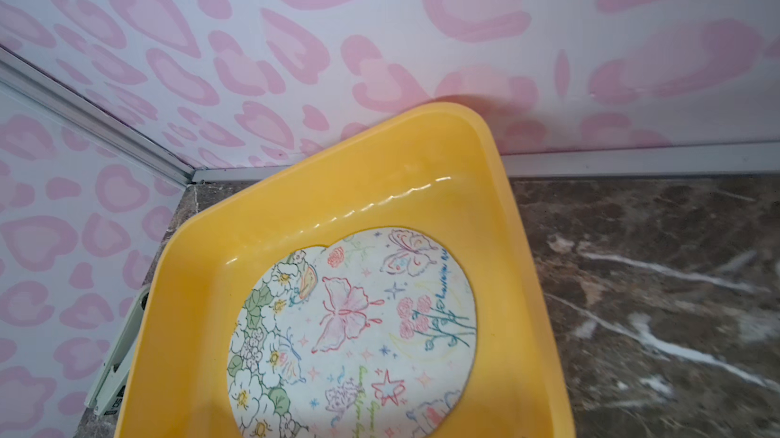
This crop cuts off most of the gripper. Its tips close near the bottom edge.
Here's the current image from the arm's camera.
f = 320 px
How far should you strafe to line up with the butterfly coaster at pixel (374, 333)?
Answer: left 0.8 cm
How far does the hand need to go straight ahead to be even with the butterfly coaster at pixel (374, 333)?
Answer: around 13.9 cm
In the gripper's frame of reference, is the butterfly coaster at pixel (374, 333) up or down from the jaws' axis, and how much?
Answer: down 8.9 cm
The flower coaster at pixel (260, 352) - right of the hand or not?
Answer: no
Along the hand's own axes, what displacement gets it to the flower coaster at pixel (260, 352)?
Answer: left 12.1 cm, down 14.2 cm, forward 17.3 cm
